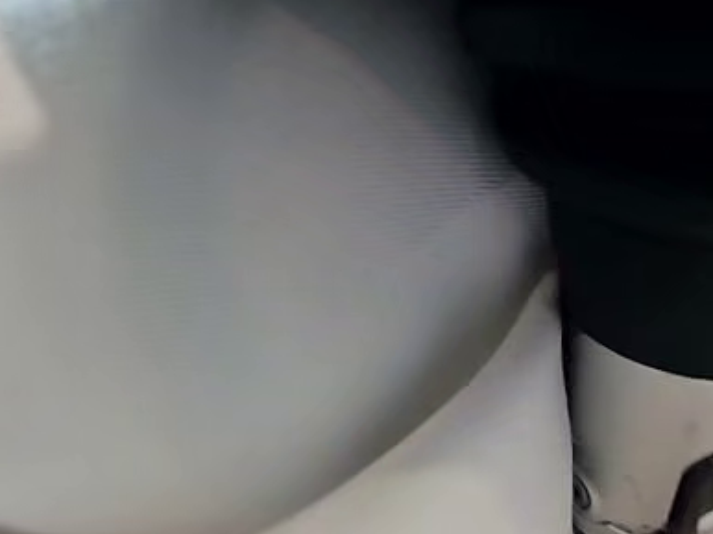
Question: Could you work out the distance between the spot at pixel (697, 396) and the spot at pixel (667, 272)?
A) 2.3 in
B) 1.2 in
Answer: B

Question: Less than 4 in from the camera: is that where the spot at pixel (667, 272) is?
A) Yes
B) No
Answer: A

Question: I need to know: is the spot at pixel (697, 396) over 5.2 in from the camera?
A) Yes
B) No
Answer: B

